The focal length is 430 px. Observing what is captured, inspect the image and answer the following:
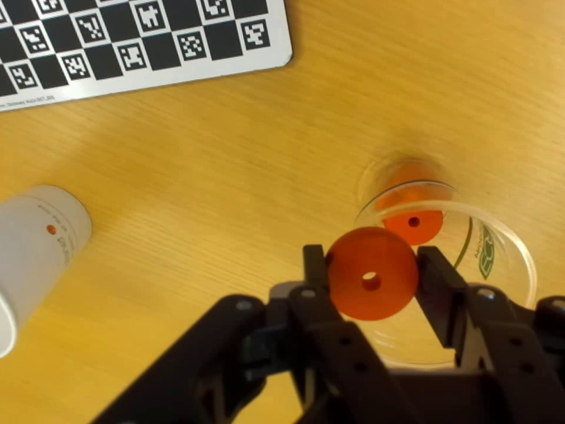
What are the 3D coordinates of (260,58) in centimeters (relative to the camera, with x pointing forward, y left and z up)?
(26.0, 1.3, 9.2)

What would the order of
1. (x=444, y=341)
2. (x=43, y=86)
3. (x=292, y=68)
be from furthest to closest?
1. (x=43, y=86)
2. (x=292, y=68)
3. (x=444, y=341)

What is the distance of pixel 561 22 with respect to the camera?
231 mm

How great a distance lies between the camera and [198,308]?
0.37 metres

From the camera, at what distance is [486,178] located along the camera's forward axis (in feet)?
0.91

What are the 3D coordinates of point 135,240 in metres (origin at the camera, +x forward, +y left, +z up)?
(0.350, 0.118, -0.023)

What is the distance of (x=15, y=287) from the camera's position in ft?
0.86

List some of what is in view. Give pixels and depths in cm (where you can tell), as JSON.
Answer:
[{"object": "orange circle", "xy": [388, 262], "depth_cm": 16.1}, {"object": "clear cup", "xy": [504, 254]}, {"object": "black-and-white checkered board", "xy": [150, 41], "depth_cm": 26.5}, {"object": "white cup", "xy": [15, 248], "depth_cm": 27.3}]

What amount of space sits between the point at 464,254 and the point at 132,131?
0.819ft

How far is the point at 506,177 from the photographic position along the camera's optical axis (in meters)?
0.28

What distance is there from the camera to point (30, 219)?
0.967 ft

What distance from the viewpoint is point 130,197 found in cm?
33.1

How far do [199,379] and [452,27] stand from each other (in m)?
0.23

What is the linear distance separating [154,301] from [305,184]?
0.18m

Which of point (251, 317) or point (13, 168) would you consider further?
point (13, 168)

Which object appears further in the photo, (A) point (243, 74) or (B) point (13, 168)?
(B) point (13, 168)

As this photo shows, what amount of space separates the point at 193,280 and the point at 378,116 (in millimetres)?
199

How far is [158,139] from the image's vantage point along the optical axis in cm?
30.4
